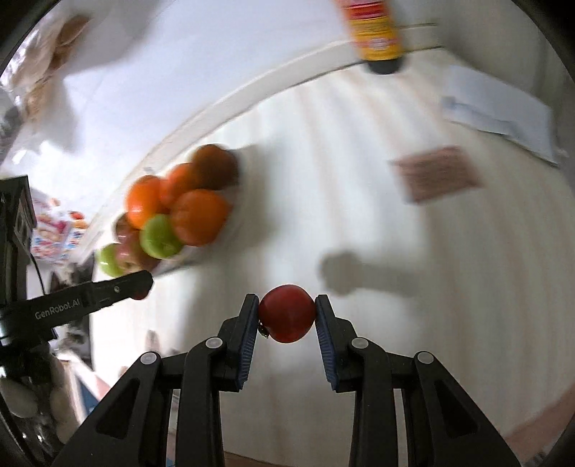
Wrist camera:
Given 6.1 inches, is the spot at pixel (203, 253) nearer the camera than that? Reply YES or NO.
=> NO
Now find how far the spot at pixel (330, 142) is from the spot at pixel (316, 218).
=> about 4 inches
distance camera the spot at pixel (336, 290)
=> about 7 inches
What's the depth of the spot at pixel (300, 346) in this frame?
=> about 7 inches
